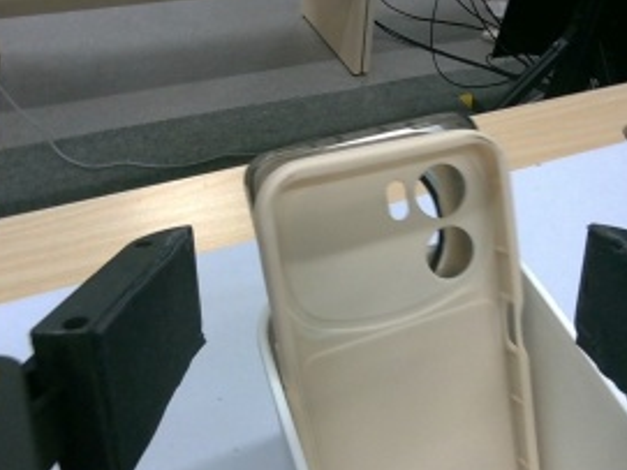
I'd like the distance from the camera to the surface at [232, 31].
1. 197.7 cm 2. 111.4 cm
1
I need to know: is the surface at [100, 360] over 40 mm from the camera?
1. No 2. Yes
2
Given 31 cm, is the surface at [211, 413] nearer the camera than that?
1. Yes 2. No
1
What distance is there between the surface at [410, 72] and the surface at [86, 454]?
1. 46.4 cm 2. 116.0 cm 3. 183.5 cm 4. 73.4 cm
3
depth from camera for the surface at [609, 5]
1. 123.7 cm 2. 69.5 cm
1
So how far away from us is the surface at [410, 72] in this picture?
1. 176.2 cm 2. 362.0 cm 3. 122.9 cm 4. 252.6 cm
1
